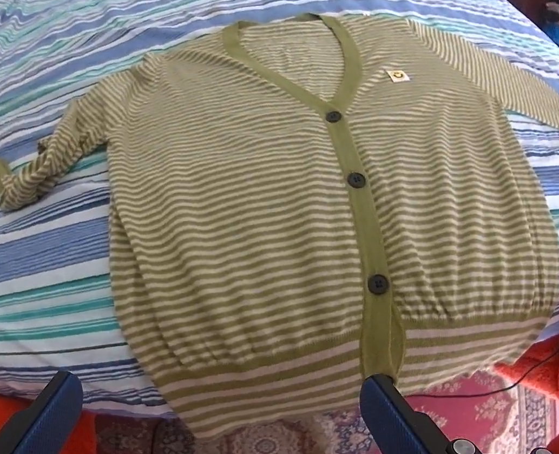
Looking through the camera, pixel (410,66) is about 14.9 inches away.
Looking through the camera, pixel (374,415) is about 3.6 inches away.
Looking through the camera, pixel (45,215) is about 11.1 inches away.
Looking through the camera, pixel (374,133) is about 12.0 inches away.
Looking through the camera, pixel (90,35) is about 19.6 inches away.
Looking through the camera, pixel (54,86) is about 16.4 inches away.
